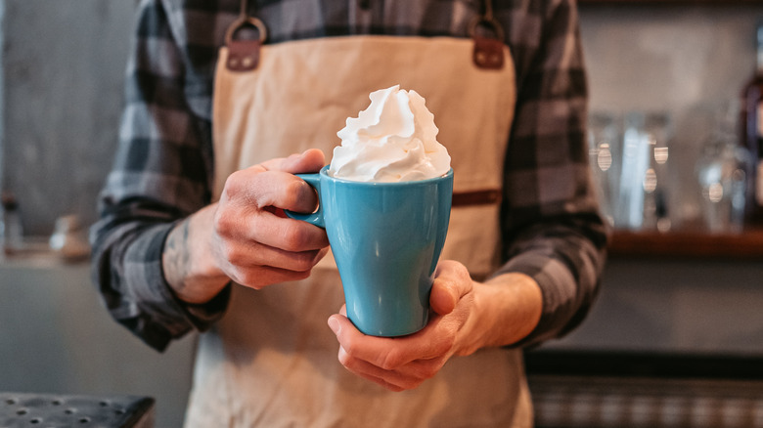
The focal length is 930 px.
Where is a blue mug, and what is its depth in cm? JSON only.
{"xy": [382, 246], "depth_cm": 62.9}
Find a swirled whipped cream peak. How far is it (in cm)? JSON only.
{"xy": [390, 141], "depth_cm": 64.0}
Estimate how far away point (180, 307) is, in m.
0.89
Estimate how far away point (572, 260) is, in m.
0.96
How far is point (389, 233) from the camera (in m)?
0.62
